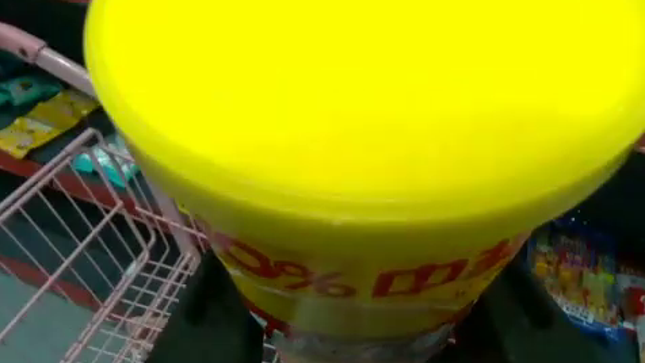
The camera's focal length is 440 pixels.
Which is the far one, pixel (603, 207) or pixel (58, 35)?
Pixel (58, 35)

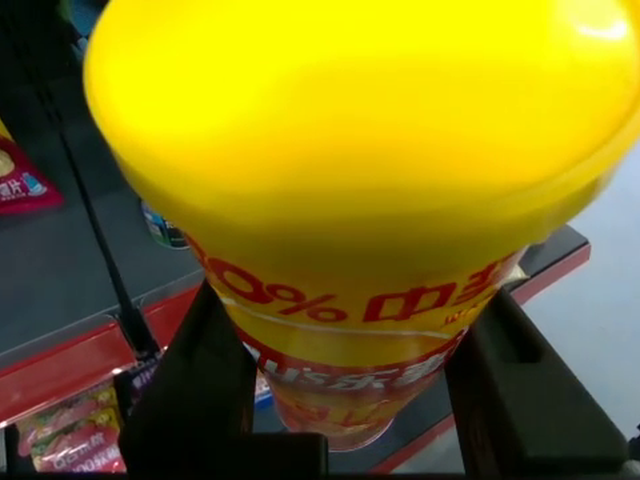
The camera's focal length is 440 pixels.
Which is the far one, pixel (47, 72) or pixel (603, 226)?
Pixel (603, 226)

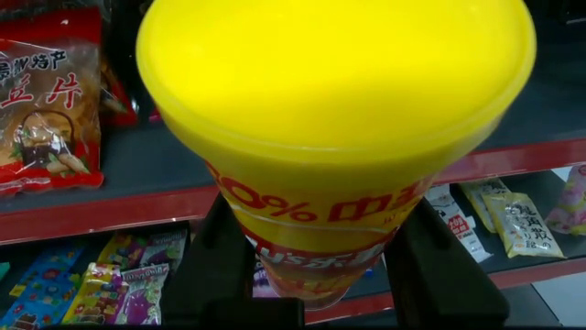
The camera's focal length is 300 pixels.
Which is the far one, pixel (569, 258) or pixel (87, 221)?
Pixel (569, 258)

